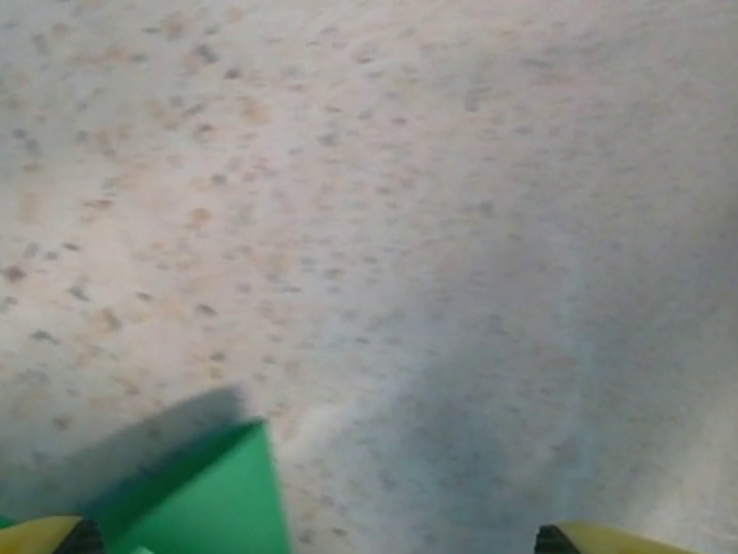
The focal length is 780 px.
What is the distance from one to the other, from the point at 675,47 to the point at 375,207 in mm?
223

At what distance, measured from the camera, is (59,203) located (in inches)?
5.20

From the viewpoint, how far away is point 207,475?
0.476 feet

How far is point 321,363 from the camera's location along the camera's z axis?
0.187m

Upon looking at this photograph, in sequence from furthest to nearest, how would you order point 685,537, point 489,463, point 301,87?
point 685,537
point 489,463
point 301,87

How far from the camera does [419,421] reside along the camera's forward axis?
221mm

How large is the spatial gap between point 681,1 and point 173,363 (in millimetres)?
304

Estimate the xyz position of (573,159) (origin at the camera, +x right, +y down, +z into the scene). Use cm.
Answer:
(7.2, -4.2, 28.3)

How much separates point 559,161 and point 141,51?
0.560 ft

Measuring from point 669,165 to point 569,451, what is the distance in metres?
0.143

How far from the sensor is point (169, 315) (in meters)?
0.152

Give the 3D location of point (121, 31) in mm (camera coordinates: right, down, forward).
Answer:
(-45, -45, 139)

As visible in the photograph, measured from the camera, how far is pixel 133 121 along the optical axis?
0.468ft

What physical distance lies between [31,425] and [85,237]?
1.35 inches

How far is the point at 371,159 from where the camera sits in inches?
7.75

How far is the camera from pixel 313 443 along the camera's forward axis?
0.187 meters

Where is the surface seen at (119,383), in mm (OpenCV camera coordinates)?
(-47, 20, 144)

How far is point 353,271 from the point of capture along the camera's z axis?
19.4 centimetres

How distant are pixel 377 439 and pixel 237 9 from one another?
0.369ft

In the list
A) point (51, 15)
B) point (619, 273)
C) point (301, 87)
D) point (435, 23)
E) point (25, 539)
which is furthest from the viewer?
point (619, 273)

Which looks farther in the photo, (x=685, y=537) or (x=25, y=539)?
(x=685, y=537)

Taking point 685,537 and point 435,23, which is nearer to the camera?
point 435,23

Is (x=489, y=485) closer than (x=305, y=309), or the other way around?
(x=305, y=309)
